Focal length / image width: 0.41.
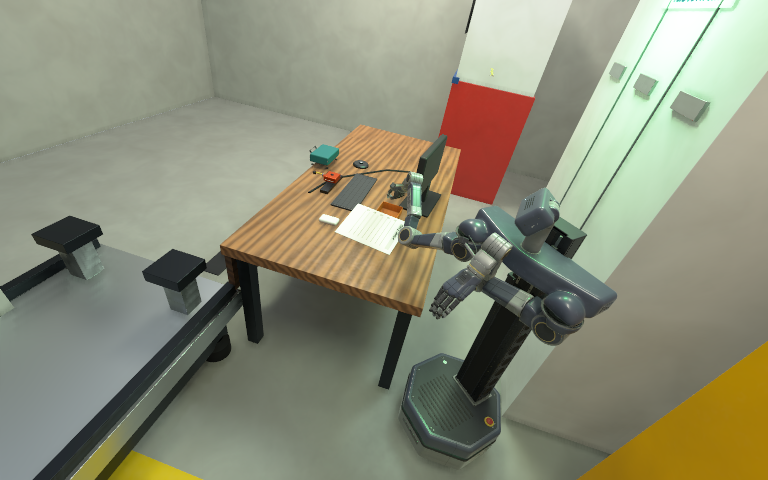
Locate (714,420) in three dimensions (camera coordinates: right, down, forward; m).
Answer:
(0.845, 0.461, 0.852)

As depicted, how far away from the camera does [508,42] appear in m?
3.15

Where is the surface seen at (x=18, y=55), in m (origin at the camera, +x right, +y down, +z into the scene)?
(-3.387, -1.710, 3.090)

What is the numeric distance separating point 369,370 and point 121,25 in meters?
4.80

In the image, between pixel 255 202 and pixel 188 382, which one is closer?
pixel 188 382

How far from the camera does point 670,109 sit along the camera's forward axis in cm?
120.7

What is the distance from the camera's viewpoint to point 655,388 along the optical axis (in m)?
1.53

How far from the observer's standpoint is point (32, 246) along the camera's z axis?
7.980 ft

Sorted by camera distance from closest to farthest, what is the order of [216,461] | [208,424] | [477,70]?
[216,461] < [208,424] < [477,70]

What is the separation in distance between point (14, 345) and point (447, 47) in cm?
480.0

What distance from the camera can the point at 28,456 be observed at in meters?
1.13

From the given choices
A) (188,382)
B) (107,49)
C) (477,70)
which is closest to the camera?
(188,382)

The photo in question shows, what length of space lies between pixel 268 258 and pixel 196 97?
4.99m

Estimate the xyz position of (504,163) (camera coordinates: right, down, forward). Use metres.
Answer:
(1.357, -0.861, 3.754)

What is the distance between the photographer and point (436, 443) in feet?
5.18

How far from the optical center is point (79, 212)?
280.3 centimetres

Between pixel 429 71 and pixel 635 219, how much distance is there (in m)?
4.01

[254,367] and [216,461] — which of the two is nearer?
[216,461]

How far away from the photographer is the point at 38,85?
3296mm

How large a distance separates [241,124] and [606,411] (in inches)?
203.56

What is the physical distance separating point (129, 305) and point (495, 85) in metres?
3.50

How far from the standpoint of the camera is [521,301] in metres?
1.10

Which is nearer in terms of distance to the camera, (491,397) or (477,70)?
(491,397)
